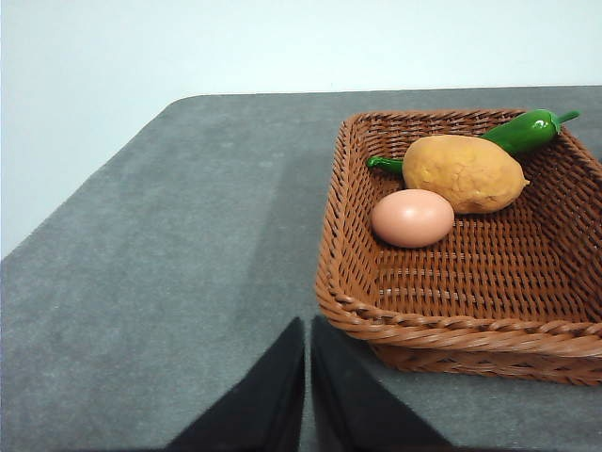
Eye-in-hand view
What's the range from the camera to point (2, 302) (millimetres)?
roughly 308 millimetres
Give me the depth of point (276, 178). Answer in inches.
roughly 17.9 inches
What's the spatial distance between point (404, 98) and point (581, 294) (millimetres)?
roughly 460 millimetres
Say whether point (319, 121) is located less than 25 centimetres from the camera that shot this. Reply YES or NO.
NO
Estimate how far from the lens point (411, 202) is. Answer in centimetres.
roughly 30.6 centimetres
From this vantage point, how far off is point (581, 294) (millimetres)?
roughly 272 millimetres
